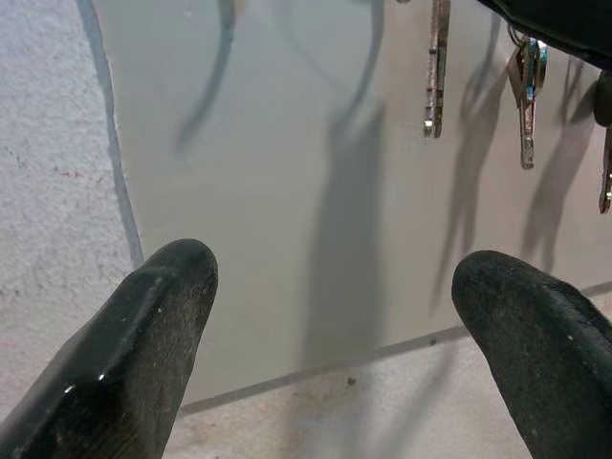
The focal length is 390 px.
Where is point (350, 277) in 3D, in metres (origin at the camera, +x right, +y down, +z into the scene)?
(0.018, 0.024, 0.180)

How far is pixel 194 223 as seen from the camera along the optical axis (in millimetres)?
149

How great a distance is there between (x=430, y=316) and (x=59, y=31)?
0.649 feet

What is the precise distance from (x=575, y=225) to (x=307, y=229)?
164mm

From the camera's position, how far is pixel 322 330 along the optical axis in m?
0.184

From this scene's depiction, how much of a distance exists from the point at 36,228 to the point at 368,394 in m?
0.172

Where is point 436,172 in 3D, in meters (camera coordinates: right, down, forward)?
(0.058, -0.025, 0.180)

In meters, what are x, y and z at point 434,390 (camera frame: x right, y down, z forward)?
(0.072, 0.096, 0.225)

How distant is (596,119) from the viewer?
20.3cm

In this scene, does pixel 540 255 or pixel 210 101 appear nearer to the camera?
pixel 210 101

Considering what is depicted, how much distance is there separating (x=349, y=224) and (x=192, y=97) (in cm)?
8.2

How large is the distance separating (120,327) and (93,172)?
3.64 inches

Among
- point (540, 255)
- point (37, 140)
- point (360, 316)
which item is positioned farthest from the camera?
point (540, 255)

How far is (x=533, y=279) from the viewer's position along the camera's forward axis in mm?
77

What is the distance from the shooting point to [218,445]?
0.601 feet

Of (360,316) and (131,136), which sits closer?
(131,136)

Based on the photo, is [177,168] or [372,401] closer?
[177,168]

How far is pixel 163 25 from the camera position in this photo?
0.128 m

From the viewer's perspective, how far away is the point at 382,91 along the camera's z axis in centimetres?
16.0

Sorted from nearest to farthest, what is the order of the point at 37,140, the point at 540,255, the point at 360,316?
the point at 37,140 < the point at 360,316 < the point at 540,255

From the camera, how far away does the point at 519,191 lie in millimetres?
201

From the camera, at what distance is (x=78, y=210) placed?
0.136m
